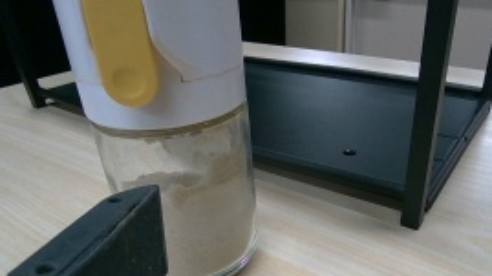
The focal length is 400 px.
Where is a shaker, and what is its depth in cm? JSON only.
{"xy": [147, 11], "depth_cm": 13.6}
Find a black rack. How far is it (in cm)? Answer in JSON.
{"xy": [368, 132], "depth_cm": 34.5}
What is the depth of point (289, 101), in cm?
41.9
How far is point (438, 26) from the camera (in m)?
0.184
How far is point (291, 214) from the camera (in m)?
0.266
